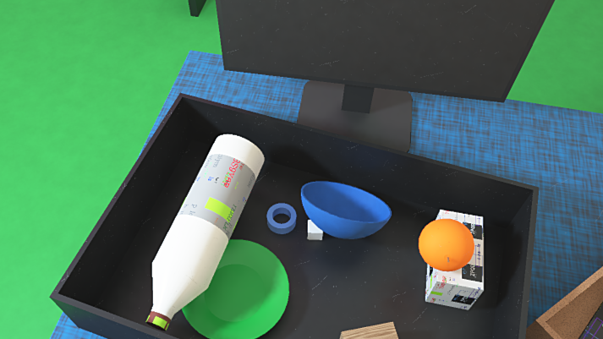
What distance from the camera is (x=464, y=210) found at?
0.898 m

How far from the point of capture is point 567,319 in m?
0.808

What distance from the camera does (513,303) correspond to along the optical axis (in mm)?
733

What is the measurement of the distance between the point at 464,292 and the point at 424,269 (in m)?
0.094

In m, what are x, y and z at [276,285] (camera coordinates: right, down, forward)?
(-0.038, 0.179, 0.805)

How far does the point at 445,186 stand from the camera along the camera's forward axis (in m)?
0.864

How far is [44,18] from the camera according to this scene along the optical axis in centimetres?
227.9

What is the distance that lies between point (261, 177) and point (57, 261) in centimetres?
98.2

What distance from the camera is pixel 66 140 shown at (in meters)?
1.875

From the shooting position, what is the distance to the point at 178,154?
95.2 centimetres

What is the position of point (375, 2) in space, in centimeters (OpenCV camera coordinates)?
(11.5, -25.8, 82.2)

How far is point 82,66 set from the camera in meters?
2.105

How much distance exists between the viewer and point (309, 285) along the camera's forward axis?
827 millimetres

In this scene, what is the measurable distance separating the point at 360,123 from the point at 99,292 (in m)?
0.561

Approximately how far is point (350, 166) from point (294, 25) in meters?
0.255

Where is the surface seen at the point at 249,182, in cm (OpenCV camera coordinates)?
(-8.3, 2.0, 82.2)

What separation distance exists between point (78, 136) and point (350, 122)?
4.141 ft
